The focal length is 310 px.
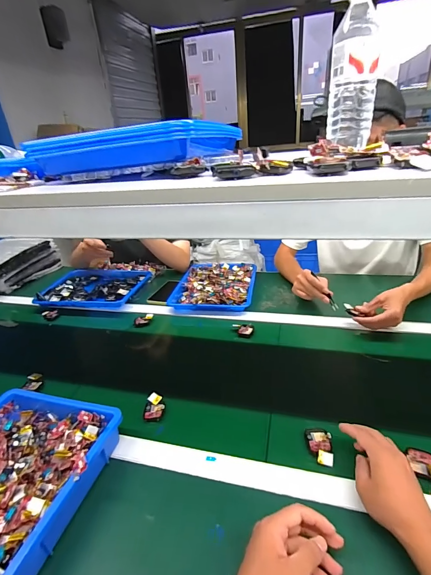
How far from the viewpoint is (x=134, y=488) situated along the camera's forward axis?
1.505 feet

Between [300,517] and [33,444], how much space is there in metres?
0.417

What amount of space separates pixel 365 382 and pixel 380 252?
428 mm

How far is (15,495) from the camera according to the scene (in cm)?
41.5

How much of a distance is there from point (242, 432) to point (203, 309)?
38.7 cm

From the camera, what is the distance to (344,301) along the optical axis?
37.83 inches

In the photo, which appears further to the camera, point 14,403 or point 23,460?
point 14,403

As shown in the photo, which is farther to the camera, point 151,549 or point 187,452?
point 187,452

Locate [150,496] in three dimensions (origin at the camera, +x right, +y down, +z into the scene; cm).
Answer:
(-9.2, 29.9, 44.4)

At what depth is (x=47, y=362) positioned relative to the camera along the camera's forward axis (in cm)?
116.5

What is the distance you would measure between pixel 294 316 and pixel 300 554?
0.552 m

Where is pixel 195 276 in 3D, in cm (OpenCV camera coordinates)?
(-6.6, -3.6, 104.0)

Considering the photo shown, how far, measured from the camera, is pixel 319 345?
2.520 feet

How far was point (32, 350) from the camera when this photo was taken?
3.782ft

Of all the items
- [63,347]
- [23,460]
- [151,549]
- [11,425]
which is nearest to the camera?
[151,549]

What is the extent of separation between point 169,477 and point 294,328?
45.9cm

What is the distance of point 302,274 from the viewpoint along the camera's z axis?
32.80 inches

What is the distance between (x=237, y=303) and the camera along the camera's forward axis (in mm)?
867

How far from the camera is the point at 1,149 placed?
67.2 cm

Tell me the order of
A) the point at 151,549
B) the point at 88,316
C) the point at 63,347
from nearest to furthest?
1. the point at 151,549
2. the point at 88,316
3. the point at 63,347

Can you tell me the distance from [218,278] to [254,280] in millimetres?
116

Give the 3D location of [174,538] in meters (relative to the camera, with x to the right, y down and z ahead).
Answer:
(-0.052, 0.320, 0.397)
